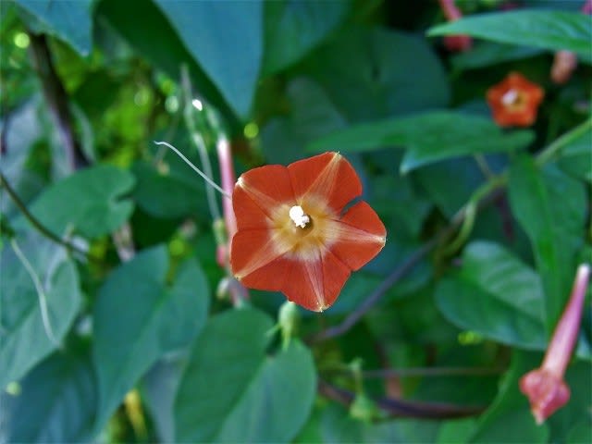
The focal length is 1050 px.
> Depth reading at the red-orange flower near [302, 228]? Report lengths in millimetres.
146
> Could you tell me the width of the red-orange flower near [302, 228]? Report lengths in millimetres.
20
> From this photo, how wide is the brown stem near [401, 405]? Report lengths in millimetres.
3
